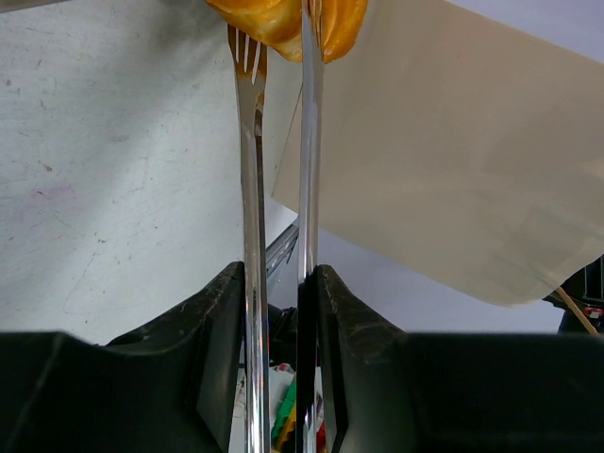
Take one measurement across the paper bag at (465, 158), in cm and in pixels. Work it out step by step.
Physical span ≈ 21.9 cm
Edge pixels: (420, 272), (517, 30)
Span in pixels = sqrt((517 - 420)^2 + (272 - 30)^2) = 261 px
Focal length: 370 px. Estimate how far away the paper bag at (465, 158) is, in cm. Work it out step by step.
Distance = focal length * physical span / span in pixels = 370 * 21.9 / 261 = 31.0 cm
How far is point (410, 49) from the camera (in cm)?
31.6
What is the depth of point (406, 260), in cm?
37.4
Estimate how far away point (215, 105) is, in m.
0.24
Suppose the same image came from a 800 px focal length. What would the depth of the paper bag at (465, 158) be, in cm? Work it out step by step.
Distance = focal length * physical span / span in pixels = 800 * 21.9 / 261 = 67.1 cm
